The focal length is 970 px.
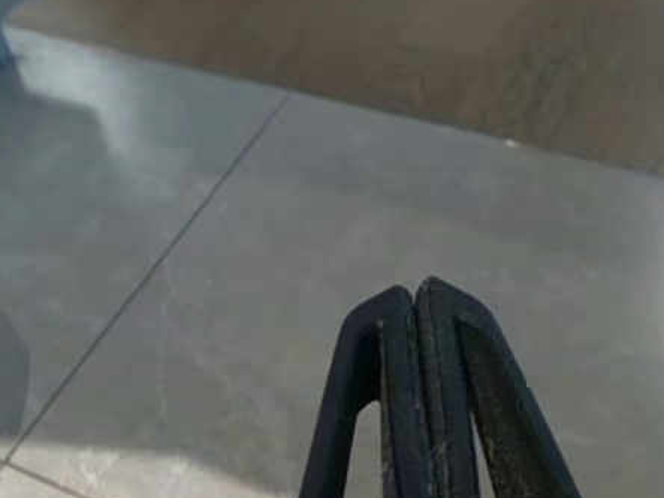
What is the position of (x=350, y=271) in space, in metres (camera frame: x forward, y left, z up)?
(1.027, -0.021, -0.027)

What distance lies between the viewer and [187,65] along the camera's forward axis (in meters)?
1.308

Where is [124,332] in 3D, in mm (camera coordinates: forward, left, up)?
(1001, 216, -90)

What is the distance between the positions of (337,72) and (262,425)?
0.539m

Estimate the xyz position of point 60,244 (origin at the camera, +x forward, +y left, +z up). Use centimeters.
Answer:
(110.1, 30.8, 0.2)

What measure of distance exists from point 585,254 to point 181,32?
0.663 metres

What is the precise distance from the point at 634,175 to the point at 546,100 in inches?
6.33

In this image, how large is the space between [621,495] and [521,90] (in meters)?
0.563

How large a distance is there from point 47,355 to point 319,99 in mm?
472

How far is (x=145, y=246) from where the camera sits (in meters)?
1.084

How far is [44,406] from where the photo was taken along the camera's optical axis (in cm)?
94.7

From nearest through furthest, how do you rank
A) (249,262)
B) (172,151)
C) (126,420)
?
1. (126,420)
2. (249,262)
3. (172,151)

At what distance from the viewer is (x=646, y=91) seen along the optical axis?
46.40 inches

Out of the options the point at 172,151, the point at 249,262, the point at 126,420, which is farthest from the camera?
the point at 172,151

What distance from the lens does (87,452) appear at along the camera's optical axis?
90.4cm

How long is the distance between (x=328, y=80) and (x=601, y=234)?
42.0cm

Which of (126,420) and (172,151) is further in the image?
(172,151)

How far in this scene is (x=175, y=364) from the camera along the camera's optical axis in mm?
967

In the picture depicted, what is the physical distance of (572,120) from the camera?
1.159 metres

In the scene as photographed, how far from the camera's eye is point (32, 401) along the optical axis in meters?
0.952

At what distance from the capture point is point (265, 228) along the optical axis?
42.67 inches

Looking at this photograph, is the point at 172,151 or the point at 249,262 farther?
the point at 172,151
